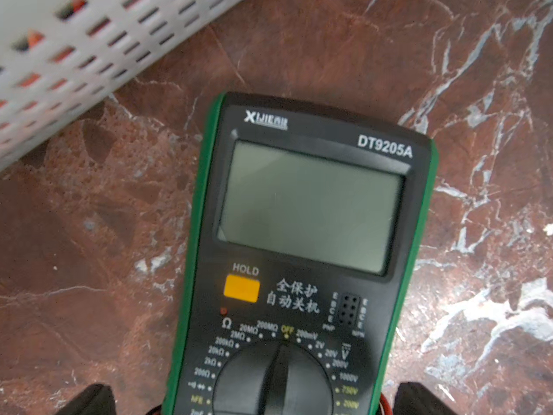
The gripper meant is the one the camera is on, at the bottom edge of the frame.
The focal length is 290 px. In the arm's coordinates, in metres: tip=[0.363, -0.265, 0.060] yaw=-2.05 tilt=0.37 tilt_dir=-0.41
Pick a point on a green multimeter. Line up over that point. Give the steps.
Green multimeter: pixel (314, 183)
Where the gripper would land: (254, 376)
Offset right in the image ~ 0.022 m
Offset up in the image ~ 0.066 m
Image right, in the arm's axes = (cos(yaw), sin(yaw)) = (cos(-2.05), sin(-2.05)) = (-0.461, -0.887)
Image up, in the arm's axes = (-sin(yaw), cos(yaw)) = (0.887, -0.461)
Move = offset right * image right + offset up * image up = 0.022 * (-0.461, -0.887) + 0.066 * (0.887, -0.461) = (0.048, -0.050) m
Target = tip + move = (0.363, -0.265) + (0.048, -0.050) = (0.411, -0.315) m
Distance to move = sqrt(0.048**2 + (-0.050)**2) = 0.069 m
Lined up already (within 0.02 m)? 0.069 >= 0.02, so no
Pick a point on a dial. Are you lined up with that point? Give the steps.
Dial: pixel (274, 400)
Where the gripper would land: (254, 376)
Offset right in the image ~ 0.007 m
Offset up in the image ~ -0.007 m
Image right, in the arm's axes = (cos(yaw), sin(yaw)) = (cos(-2.05), sin(-2.05)) = (-0.461, -0.887)
Image up, in the arm's axes = (-sin(yaw), cos(yaw)) = (0.887, -0.461)
Move = offset right * image right + offset up * image up = 0.007 * (-0.461, -0.887) + (-0.007) * (0.887, -0.461) = (-0.009, -0.003) m
Target = tip + move = (0.363, -0.265) + (-0.009, -0.003) = (0.354, -0.268) m
Distance to move = sqrt((-0.009)**2 + (-0.003)**2) = 0.009 m
Lined up (within 0.02 m)? 0.009 < 0.02, so yes
